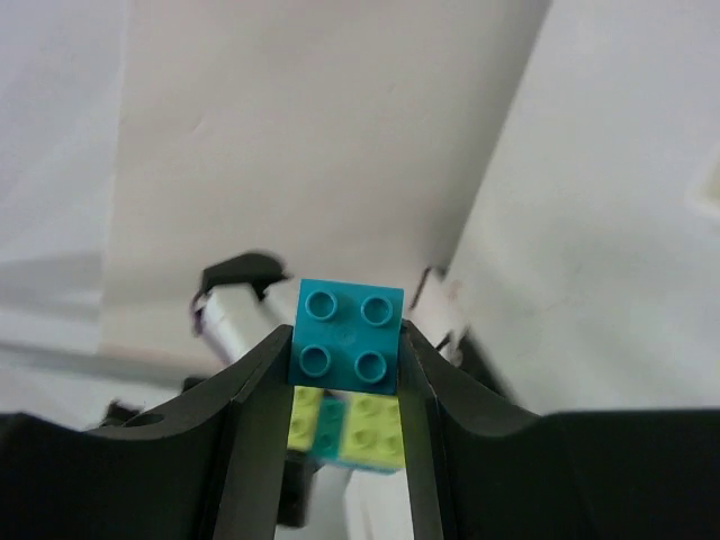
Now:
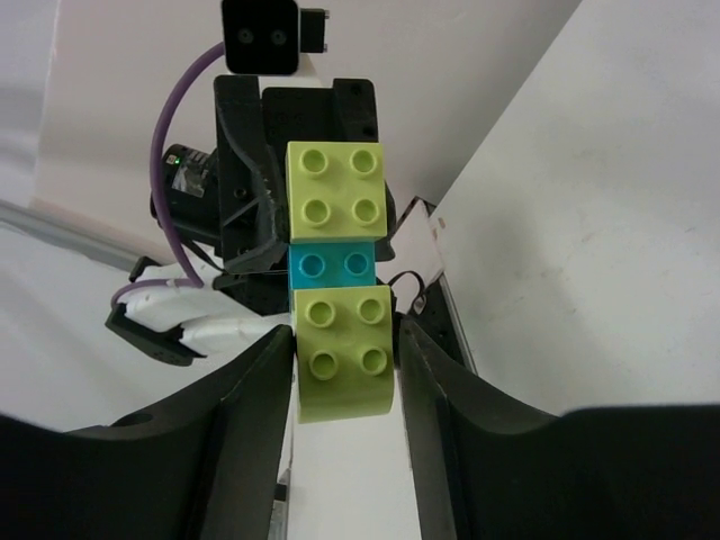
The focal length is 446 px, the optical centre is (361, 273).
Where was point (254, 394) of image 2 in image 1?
on the gripper
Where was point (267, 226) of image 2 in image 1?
moved
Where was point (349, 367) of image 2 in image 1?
moved
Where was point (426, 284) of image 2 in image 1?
[456, 341]
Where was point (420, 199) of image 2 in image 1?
[431, 268]
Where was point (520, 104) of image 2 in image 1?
[494, 174]
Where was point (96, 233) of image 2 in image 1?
[155, 363]
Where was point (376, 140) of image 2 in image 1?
moved
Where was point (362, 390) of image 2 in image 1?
moved
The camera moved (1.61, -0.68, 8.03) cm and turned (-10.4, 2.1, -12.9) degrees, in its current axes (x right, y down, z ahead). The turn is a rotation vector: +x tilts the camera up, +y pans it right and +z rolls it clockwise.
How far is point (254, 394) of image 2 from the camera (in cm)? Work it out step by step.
In image 1: it moves with the camera, so can't triangulate
Estimated depth ~ 9.1 cm
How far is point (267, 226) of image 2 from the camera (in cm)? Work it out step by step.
In image 1: it moved, so can't triangulate
Estimated depth ~ 17.4 cm
